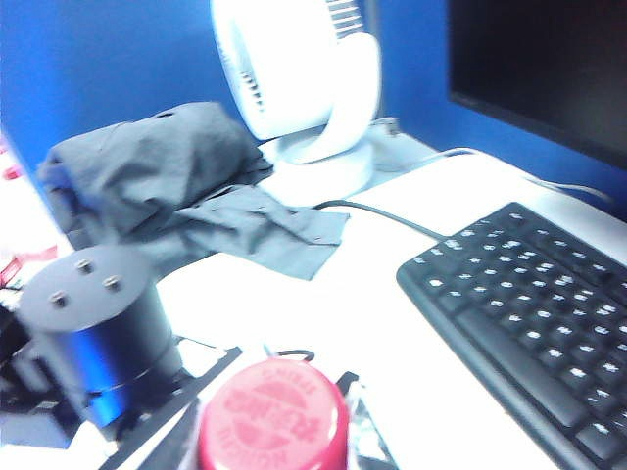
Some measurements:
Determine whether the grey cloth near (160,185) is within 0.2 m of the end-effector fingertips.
no
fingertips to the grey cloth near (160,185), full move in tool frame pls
left 0.174 m, down 0.130 m, forward 0.382 m
